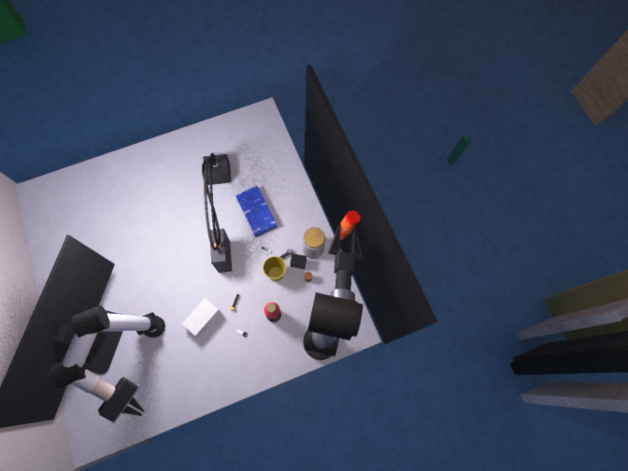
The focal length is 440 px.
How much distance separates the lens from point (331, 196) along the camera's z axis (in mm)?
2312

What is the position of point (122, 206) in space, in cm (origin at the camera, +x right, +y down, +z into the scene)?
(-78.0, -11.7, 175.6)

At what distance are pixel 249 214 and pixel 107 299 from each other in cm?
62.8

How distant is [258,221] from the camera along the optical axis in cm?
171.2

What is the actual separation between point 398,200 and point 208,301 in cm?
145.6

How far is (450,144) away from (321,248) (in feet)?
5.10

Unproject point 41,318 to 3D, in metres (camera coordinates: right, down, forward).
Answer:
(-0.782, 0.238, 1.224)

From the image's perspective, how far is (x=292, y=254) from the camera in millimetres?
1654

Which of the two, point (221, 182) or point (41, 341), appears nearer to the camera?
point (41, 341)

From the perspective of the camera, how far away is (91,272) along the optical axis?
143.4cm

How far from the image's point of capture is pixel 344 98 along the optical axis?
2858 millimetres

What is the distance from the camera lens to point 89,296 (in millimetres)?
1458

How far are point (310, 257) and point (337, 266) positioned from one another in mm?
363

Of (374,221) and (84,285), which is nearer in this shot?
(84,285)

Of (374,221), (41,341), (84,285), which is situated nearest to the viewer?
(41,341)

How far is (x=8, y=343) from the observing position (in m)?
1.34

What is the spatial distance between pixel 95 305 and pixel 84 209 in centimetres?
45.2

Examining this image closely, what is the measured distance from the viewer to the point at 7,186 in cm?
169.6

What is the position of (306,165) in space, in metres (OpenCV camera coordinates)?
(-0.041, -0.419, 2.635)

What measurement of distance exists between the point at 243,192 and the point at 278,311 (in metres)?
0.52

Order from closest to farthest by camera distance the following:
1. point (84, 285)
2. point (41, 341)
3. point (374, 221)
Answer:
point (41, 341) < point (84, 285) < point (374, 221)

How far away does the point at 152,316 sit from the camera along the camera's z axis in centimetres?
150.9

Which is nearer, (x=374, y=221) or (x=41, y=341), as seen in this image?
(x=41, y=341)
